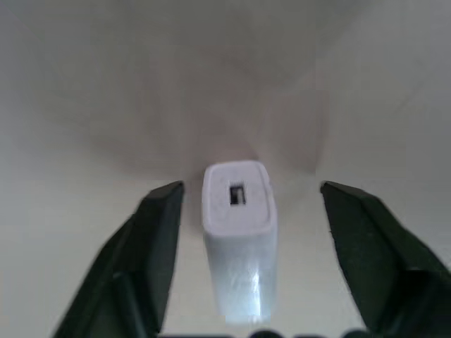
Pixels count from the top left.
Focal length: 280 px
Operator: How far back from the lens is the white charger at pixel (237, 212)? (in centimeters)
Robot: The white charger at pixel (237, 212) sits about 8.6 cm away.
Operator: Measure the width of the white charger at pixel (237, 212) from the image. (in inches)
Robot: Around 0.9 in, I'd say.
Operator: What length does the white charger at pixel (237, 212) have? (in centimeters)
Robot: 6.0 cm or so.
